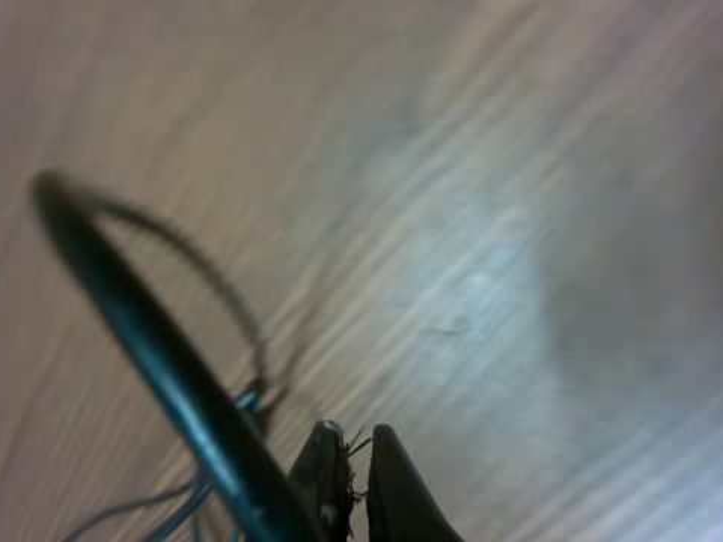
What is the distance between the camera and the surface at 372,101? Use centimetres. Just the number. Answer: 23.9
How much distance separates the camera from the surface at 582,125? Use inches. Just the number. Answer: 8.0
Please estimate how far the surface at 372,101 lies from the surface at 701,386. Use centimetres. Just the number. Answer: 19.0
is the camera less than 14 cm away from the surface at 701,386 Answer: no
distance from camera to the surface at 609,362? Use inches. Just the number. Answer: 8.1
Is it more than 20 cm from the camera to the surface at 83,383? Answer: yes
